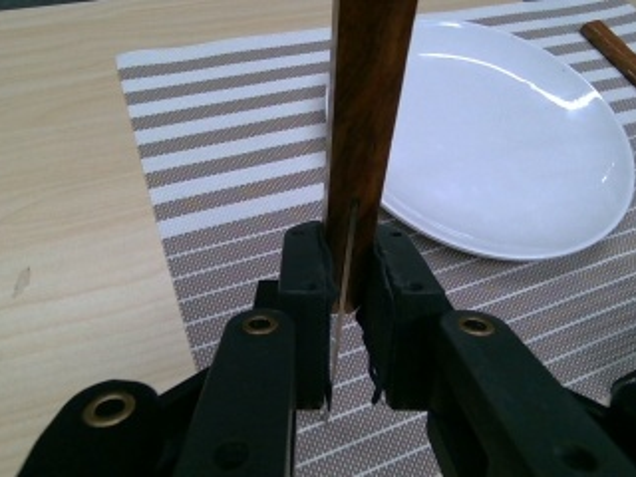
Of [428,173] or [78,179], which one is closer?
[78,179]

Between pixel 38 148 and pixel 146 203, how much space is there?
7.6 centimetres

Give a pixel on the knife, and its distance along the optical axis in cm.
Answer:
(368, 110), 7.3 cm

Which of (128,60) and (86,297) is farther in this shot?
(128,60)

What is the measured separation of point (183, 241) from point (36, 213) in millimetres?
80

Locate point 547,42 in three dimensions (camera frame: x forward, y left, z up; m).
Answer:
(0.360, -0.190, 0.162)

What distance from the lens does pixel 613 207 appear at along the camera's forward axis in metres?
0.26

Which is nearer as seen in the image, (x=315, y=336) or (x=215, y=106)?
(x=315, y=336)

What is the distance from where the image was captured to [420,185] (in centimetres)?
26.3

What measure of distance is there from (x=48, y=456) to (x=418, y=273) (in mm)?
66

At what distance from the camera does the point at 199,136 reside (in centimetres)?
26.5

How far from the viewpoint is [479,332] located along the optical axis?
0.07 m

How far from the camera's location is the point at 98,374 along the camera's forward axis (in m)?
0.19

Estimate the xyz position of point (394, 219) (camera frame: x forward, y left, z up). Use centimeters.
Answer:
(25.3, -4.4, 1.1)

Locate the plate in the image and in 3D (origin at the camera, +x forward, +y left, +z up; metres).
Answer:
(501, 140), at (0.290, -0.123, 0.066)

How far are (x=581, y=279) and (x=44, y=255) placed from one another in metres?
0.29

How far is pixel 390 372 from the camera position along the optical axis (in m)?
0.08

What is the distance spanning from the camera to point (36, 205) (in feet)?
0.75

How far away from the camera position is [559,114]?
1.007 feet
